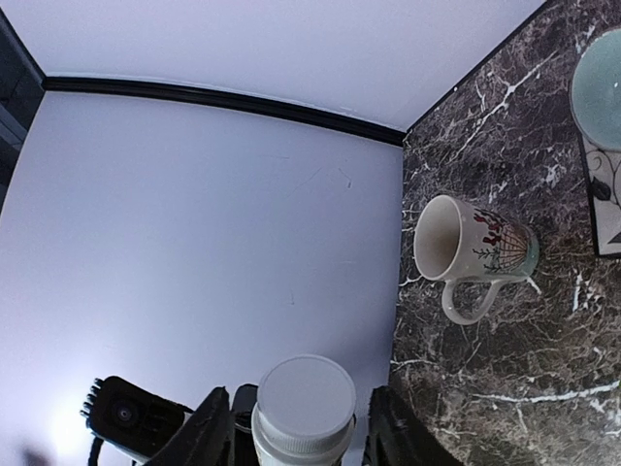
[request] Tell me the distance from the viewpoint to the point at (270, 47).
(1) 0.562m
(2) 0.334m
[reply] (1)
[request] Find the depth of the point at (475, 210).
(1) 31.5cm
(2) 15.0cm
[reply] (1)
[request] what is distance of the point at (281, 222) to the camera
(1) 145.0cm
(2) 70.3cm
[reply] (2)
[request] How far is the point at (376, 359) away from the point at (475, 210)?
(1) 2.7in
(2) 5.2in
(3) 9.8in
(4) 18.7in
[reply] (4)
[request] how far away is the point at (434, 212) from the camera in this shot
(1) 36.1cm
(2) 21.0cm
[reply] (1)
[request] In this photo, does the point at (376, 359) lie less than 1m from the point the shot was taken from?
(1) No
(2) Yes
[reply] (2)
